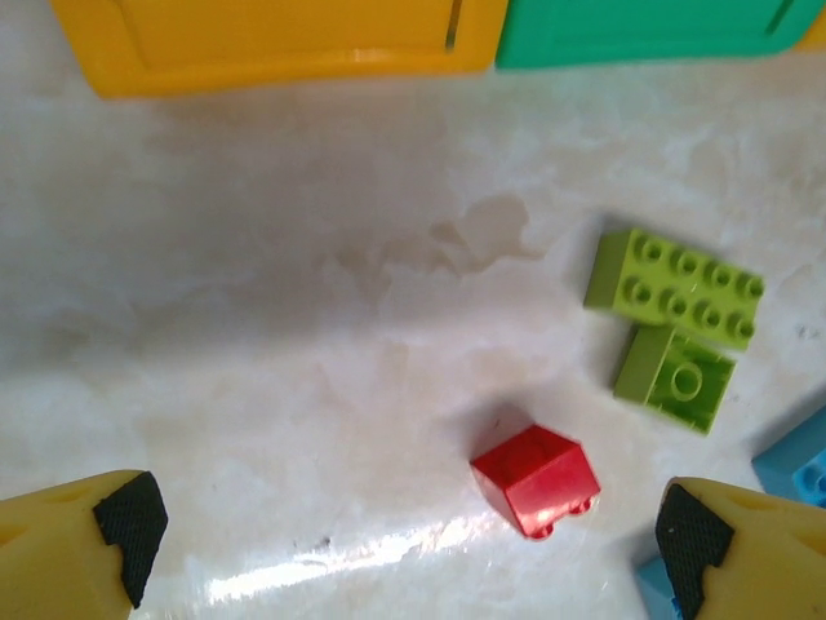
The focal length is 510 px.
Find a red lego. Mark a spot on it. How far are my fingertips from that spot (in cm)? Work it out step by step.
Where the fingertips would meet: at (408, 499), depth ≈ 9.4 cm
Red lego: at (537, 478), depth ≈ 16.6 cm
Ahead = object depth − fingertip depth = 16.6 − 9.4 = 7.2 cm
Right of the fingertips ≈ 4.3 cm
Down from the fingertips ≈ 2.0 cm
Distance = √(ahead² + right² + down²) = √(7.2² + 4.3² + 2.0²) = 8.6 cm
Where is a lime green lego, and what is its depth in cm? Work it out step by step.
Position in the image: (654, 280)
Opposite edges: (595, 262), (756, 311)
Span in pixels = √((756 − 595)² + (311 − 262)²) = 168 px
True span ≈ 6.7 cm
Distance from the camera = focal length × true span / span in pixels = 510 × 6.7 / 168 = 20.3 cm
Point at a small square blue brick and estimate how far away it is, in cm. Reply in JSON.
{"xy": [790, 468], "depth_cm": 20.9}
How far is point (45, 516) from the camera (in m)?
0.072
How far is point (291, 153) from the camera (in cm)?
17.8
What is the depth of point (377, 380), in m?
0.185
